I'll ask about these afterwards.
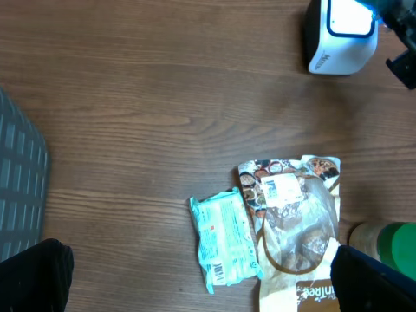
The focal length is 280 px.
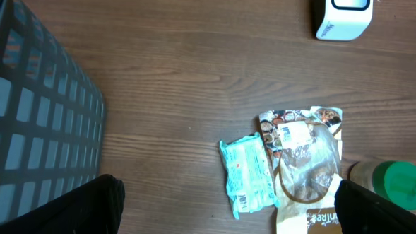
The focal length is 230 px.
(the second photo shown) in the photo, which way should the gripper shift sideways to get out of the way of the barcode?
left
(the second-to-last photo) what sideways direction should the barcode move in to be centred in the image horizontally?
left
